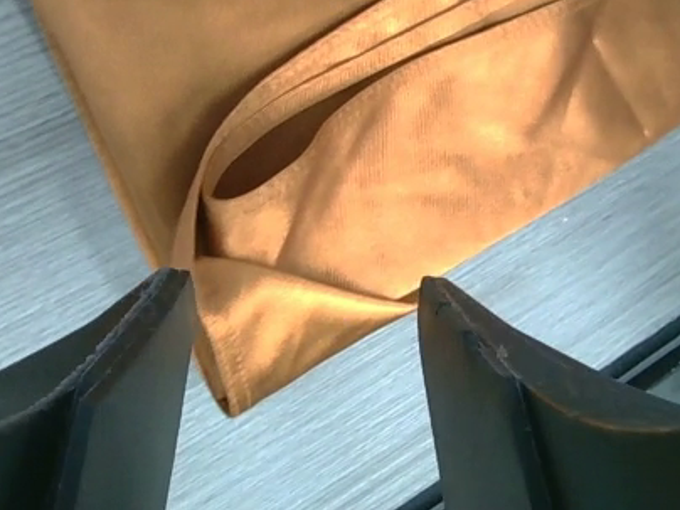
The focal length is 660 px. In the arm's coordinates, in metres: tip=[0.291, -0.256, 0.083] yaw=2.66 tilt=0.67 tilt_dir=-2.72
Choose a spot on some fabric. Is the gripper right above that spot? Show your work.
Fabric: at (347, 58)
Spot straight below the gripper: (225, 208)
Error right in the picture ≈ 0.046 m
Error up in the picture ≈ 0.039 m
Picture right, in the arm's axes = (cos(yaw), sin(yaw)) = (cos(2.66), sin(2.66)) = (-0.886, 0.463)
Picture up, in the arm's axes = (-sin(yaw), cos(yaw)) = (-0.463, -0.886)
Move = error right · picture right + error up · picture up = 0.046 · (-0.886, 0.463) + 0.039 · (-0.463, -0.886) = (-0.059, -0.013) m
New position = tip + move = (0.291, -0.256) + (-0.059, -0.013) = (0.232, -0.269) m
Distance to move = √((-0.059)² + (-0.013)²) = 0.060 m
Lined up (within 0.02 m)? 0.060 ≥ 0.02, so no
